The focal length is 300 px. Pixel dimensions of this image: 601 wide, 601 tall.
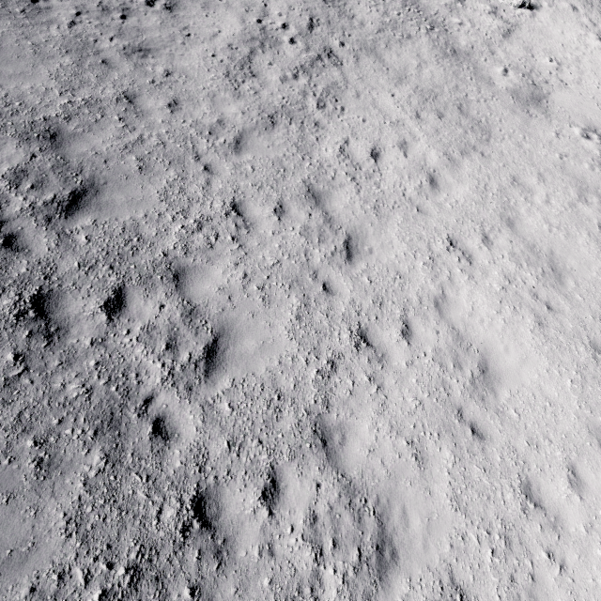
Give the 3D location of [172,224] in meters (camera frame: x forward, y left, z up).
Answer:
(6.35, 2.71, 1.60)

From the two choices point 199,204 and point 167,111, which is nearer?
point 199,204

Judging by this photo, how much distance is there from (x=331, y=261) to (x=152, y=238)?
12.7ft

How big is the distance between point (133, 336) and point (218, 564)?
3.63 meters

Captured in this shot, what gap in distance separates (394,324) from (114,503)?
5.76 metres

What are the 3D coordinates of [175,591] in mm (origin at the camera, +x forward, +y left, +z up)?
(3875, 1617, -3748)

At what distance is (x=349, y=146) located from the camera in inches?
363

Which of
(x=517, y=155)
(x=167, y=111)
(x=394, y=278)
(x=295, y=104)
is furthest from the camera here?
(x=517, y=155)

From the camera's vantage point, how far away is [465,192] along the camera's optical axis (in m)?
9.29

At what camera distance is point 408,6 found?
15180 mm

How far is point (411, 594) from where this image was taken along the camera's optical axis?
14.9ft

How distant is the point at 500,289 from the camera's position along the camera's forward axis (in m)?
7.76

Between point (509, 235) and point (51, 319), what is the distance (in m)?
11.0

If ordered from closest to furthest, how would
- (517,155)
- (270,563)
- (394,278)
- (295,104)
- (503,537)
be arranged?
(270,563) → (503,537) → (394,278) → (295,104) → (517,155)

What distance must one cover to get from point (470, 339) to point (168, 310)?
21.5ft

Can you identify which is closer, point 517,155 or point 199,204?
point 199,204

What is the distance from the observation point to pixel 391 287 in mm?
7133

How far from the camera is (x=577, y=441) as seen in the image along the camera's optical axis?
243 inches

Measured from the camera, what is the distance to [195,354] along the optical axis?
532 cm

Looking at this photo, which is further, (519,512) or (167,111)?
(167,111)

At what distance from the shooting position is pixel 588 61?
51.2 feet

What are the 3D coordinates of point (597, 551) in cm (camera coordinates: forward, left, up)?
(531, -525, -444)

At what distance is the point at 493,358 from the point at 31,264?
30.6ft
